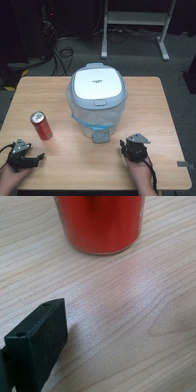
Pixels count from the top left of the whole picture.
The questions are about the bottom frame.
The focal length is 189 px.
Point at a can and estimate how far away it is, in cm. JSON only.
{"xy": [100, 221], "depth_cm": 10.9}
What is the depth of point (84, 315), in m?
0.110
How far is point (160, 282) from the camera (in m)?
0.121
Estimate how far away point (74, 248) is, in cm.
13.5
